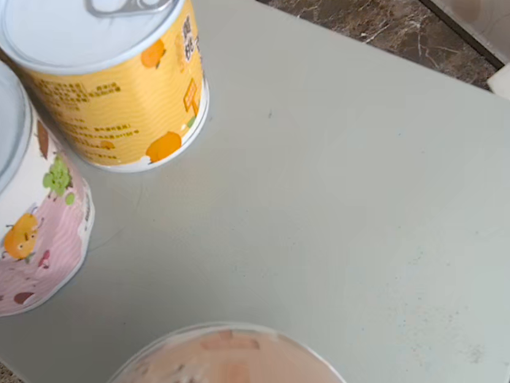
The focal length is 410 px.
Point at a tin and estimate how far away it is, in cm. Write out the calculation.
Position in the image: (92, 18)
Endpoints: (16, 62), (197, 31)
Span in the image = sqrt((197 - 16)**2 + (62 - 31)**2) = 184 px
Real span ~ 6.6 cm
Depth = focal length * real span / span in the image = 410 * 6.6 / 184 = 14.7 cm
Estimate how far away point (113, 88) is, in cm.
14.8
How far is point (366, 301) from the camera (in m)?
0.158
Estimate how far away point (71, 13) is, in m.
0.151
